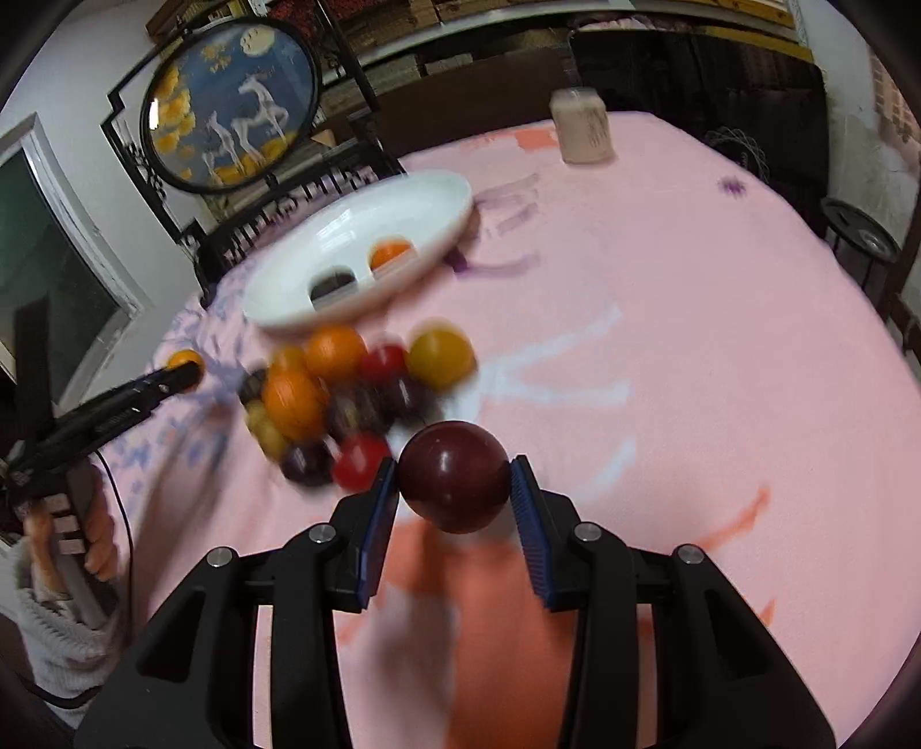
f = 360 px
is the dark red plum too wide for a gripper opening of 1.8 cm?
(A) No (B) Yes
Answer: (B) Yes
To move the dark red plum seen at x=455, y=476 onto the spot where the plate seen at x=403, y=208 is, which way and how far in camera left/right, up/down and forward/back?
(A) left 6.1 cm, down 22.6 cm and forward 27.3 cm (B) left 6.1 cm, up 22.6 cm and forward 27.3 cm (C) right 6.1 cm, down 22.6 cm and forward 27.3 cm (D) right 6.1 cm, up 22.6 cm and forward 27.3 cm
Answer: (B) left 6.1 cm, up 22.6 cm and forward 27.3 cm
